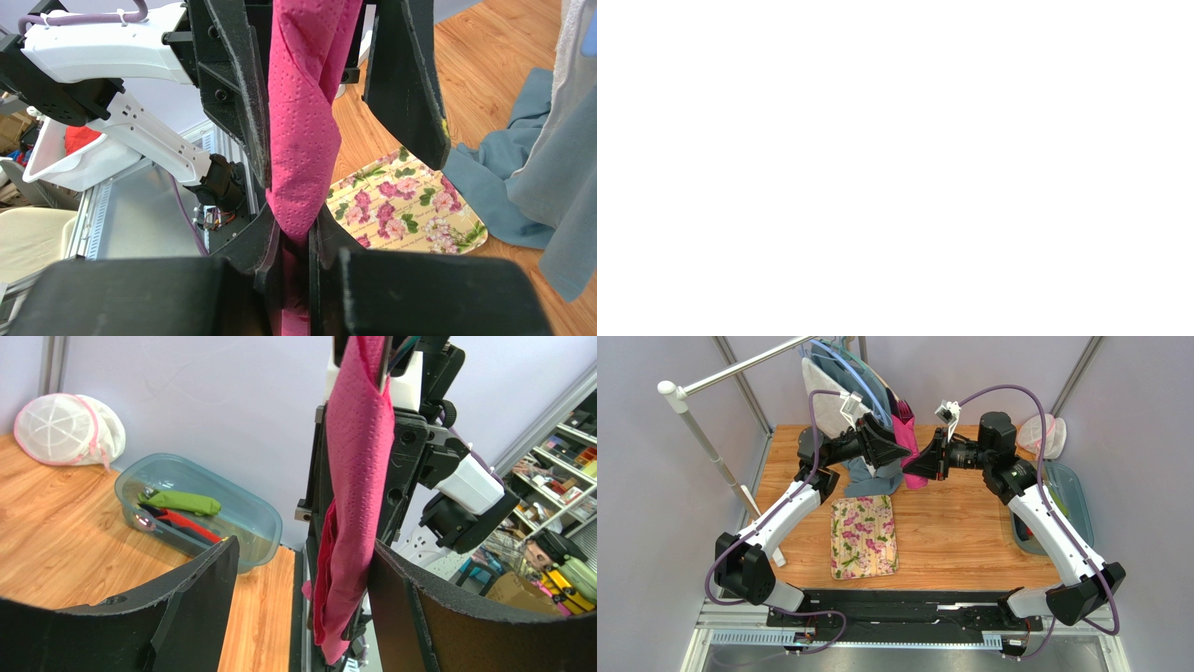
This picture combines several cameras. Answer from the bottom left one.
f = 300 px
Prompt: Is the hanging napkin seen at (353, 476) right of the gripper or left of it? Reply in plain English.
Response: To line up with the hanging napkin seen at (353, 476), the gripper must shift right.

